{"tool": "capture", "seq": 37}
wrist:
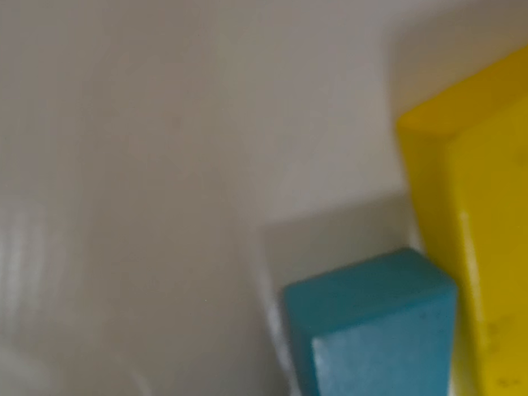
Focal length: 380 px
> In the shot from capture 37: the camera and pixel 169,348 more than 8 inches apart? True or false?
False.
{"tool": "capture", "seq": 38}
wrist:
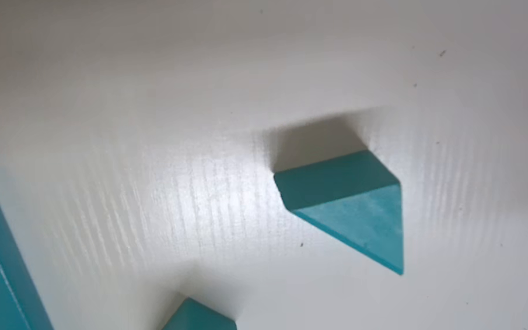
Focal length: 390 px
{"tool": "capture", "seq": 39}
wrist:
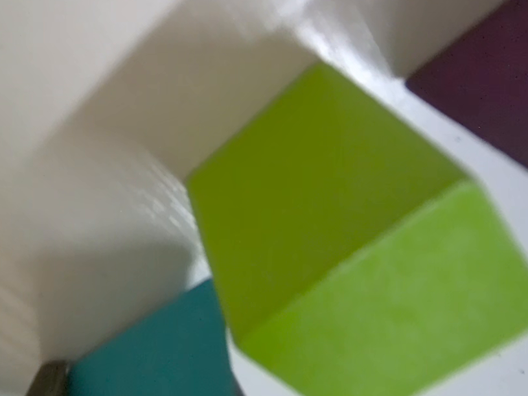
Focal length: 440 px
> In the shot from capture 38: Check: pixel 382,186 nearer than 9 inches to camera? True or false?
True.
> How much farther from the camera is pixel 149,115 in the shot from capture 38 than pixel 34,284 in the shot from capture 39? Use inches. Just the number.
2.7
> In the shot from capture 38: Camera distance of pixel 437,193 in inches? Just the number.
6.9
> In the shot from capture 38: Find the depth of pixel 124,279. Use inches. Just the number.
6.6
